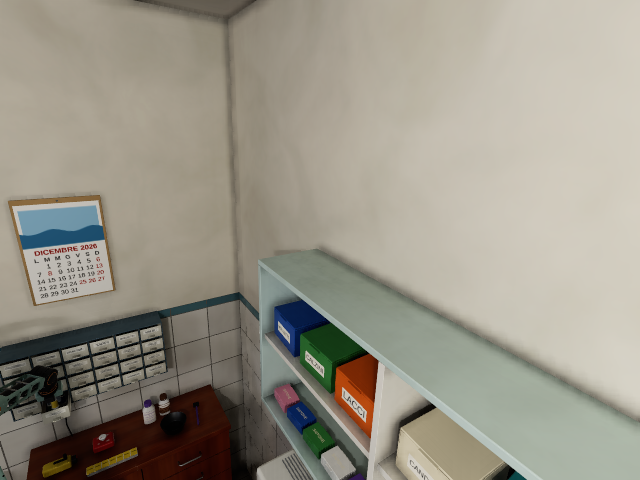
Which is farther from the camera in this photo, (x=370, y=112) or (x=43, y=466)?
(x=43, y=466)

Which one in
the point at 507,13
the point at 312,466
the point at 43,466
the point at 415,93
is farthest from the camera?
the point at 43,466

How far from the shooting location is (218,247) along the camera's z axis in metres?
1.967

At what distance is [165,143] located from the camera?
5.480 feet

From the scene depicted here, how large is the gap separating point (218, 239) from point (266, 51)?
1009mm

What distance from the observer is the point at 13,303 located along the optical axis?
4.963 ft

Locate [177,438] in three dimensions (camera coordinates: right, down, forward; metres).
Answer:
(-0.743, 1.035, 1.799)

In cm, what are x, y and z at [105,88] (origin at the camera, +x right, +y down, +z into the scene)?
(-92.3, -65.2, 148.4)

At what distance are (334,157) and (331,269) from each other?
361 millimetres

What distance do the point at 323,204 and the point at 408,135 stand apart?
434 millimetres

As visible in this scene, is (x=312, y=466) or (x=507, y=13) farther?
(x=312, y=466)

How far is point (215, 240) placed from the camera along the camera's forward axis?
1946mm

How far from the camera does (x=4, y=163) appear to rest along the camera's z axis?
1.372 m

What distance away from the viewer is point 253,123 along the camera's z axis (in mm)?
1597

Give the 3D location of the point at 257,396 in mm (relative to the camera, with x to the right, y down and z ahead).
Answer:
(-383, 959, 2114)

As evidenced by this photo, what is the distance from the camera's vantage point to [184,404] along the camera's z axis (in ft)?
6.622

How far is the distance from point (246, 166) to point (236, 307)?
89.7 centimetres

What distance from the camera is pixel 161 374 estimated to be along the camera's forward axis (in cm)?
198.7

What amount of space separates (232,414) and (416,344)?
2060mm

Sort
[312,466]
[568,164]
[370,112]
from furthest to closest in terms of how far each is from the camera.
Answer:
[312,466], [370,112], [568,164]

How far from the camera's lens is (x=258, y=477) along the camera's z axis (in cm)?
128.6

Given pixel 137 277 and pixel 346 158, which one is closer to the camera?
pixel 346 158

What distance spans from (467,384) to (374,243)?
482 millimetres
